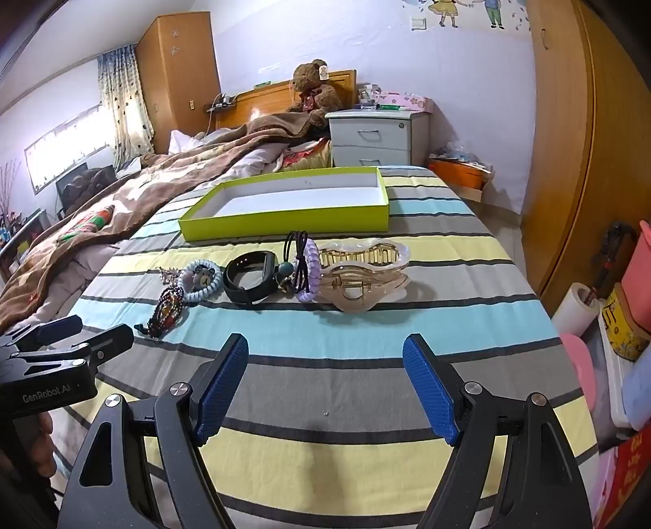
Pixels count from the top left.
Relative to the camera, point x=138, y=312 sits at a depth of 21.4 centimeters.
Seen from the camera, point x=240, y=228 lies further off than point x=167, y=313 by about 9.2 centimeters.
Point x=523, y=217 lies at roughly 106.5 centimeters from the camera.
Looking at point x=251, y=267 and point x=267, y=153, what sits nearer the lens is point x=251, y=267.
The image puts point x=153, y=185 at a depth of 78.0 centimeters.
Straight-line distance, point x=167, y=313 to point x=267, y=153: 90.3 centimeters.
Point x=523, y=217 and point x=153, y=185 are 182.9 centimeters apart.
